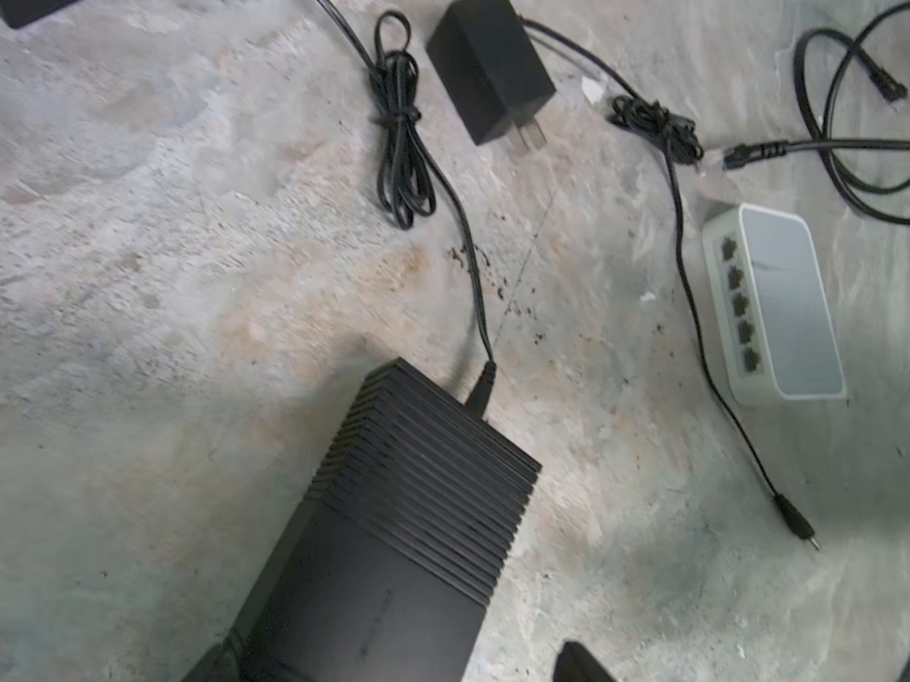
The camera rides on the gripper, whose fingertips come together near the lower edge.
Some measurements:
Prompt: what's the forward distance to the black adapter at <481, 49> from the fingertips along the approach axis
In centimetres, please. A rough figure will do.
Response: 18 cm

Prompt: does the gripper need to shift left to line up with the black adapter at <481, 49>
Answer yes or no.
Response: No

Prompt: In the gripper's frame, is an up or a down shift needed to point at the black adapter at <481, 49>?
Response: Up

